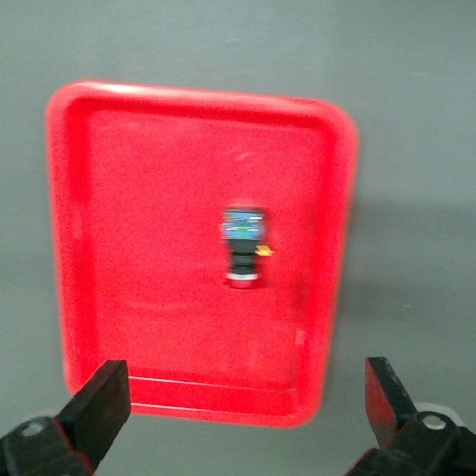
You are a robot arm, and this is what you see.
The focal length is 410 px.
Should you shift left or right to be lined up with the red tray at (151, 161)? Left
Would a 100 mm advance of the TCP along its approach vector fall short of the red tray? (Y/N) Y
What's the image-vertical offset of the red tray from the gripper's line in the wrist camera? Up 108 mm
